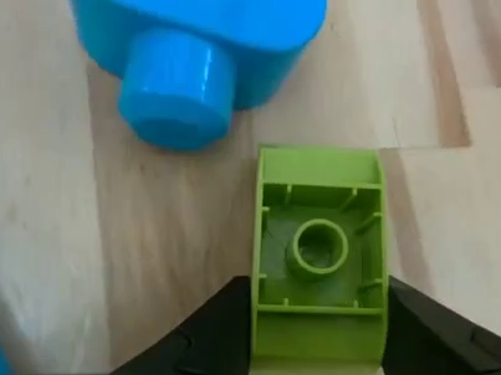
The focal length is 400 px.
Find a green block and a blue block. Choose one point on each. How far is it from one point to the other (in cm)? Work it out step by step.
Green block: at (320, 271), depth: about 9.4 cm
Blue block: at (200, 55), depth: about 9.1 cm
Gap in the image plane: about 5.6 cm
Depth gap = 9.4 - 9.1 = 0.3 cm
Distance = sqrt(gap in the image plane^2 + depth gap^2) = sqrt(5.6^2 + 0.3^2) = 5.6 cm
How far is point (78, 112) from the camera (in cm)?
10.8
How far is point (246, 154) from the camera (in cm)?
12.2
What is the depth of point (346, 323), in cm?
9.4
